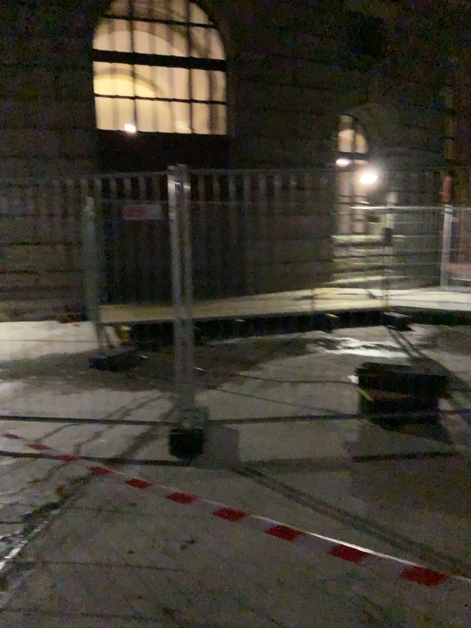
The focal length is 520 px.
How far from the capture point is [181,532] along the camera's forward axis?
2.58 metres

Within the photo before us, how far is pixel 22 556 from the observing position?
7.92ft

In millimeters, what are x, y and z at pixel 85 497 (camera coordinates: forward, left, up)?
(2959, 842, -1081)

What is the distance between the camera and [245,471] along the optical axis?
3.27 meters

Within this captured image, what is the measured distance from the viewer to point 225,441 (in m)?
3.76

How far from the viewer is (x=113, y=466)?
3.35m

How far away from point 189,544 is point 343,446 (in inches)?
58.1

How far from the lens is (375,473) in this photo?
3.17 metres

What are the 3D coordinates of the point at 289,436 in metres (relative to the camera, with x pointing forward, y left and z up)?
(3.77, -0.40, -0.94)

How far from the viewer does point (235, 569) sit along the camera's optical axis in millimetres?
2273

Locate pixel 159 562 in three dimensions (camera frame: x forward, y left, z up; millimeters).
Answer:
(2354, 338, -1148)

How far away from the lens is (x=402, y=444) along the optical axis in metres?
3.57

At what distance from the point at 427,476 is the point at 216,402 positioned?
6.34 feet

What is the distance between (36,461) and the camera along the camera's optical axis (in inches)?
137
